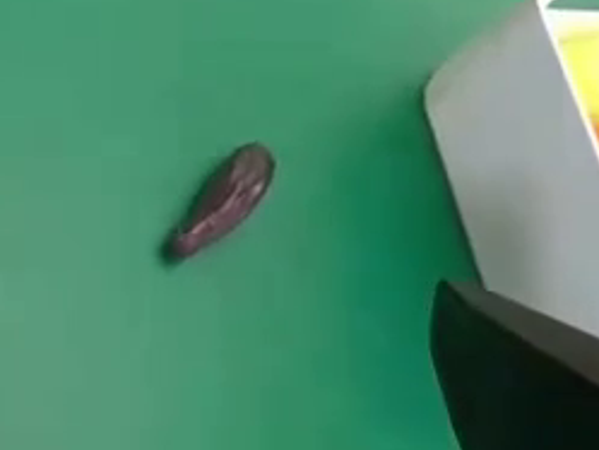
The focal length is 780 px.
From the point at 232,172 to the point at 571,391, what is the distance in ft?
0.739

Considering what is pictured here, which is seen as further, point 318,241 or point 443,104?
point 443,104

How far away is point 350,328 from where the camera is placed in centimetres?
32.6

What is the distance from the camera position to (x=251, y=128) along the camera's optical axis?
0.333 meters

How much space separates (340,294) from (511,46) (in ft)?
0.408

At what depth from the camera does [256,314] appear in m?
0.305

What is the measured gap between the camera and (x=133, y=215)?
0.290 m

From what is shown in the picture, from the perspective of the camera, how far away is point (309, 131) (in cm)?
34.9

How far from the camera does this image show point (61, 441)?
25.1 centimetres

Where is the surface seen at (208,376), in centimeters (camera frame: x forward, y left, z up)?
(28.7, 3.4, -5.5)

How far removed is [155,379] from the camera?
0.903 feet

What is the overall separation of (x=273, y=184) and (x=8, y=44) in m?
0.123

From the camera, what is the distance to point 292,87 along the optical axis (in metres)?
0.351

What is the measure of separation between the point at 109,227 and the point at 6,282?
0.045 metres

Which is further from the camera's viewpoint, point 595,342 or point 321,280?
point 321,280

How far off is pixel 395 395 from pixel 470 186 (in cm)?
10.2

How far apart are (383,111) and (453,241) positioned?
0.221 ft

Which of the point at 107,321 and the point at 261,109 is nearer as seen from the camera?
the point at 107,321

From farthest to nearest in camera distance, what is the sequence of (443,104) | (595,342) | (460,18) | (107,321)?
(460,18) > (443,104) > (107,321) > (595,342)

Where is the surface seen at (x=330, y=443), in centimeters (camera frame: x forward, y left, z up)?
(30.5, -1.0, -8.2)

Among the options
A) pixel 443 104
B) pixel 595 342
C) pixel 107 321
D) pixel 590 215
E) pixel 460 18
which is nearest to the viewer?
pixel 595 342

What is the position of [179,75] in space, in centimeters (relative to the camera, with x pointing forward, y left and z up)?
(32.2, 5.1, 6.3)

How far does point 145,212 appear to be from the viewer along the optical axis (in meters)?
0.293
